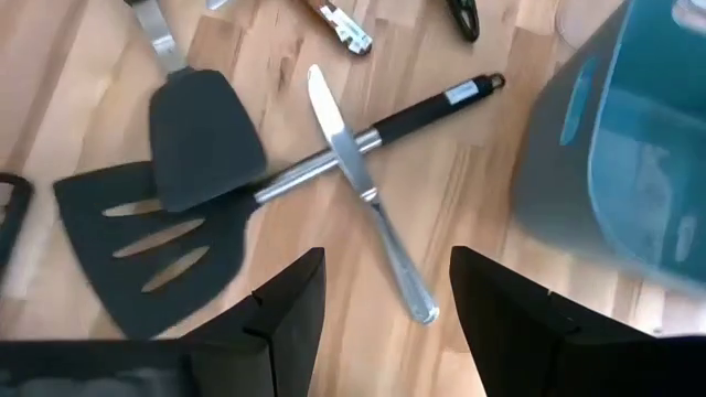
The surface at (149, 251) appears at a camera distance of 10in.
The surface at (378, 172) has a depth from the camera of 12in.
The distance between the lens and the surface at (314, 88) is 12in.
The distance of the surface at (459, 100) from the surface at (81, 165) is about 12in.
The surface at (673, 329) lies at roughly 12in from the camera.
Along the camera's viewing axis, the surface at (81, 165) is 11in out.
